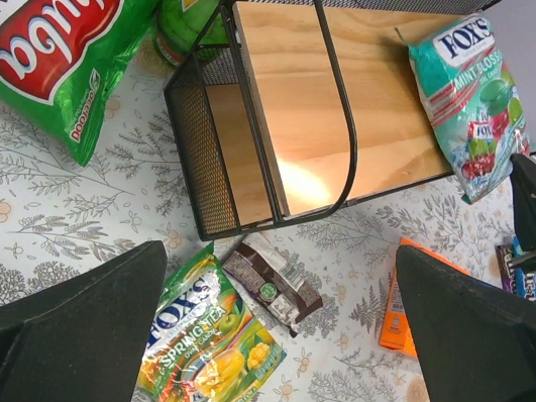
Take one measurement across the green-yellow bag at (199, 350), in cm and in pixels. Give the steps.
Physical span ≈ 11.9 cm
Edge pixels: (144, 391), (251, 313)
Apparent span = sqrt((251 - 144)^2 + (391 - 313)^2) = 132 px
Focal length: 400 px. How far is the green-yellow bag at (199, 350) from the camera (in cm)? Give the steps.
Distance = focal length * physical span / apparent span = 400 * 11.9 / 132 = 36.1 cm
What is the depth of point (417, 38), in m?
0.355
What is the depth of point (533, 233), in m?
0.342
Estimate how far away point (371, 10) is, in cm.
32.9
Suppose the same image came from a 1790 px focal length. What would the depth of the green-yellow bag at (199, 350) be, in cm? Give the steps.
Distance = focal length * physical span / apparent span = 1790 * 11.9 / 132 = 161.4 cm
